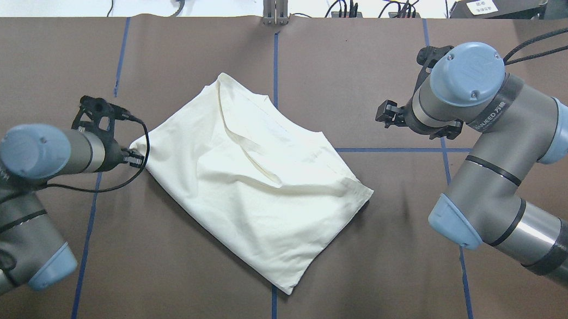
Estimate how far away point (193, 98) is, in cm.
93.8
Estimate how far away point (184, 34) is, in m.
1.022
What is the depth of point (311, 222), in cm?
80.6
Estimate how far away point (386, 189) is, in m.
0.864
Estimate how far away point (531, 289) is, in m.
0.791
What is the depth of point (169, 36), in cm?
102.1
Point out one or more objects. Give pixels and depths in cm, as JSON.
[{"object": "aluminium frame post", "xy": [275, 12], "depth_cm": 99.0}]
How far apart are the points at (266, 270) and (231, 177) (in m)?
0.223
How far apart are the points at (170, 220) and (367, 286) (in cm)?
44.4
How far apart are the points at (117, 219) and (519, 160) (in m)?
0.751
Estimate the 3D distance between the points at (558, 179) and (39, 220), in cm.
105.0
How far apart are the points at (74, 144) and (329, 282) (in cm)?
53.0
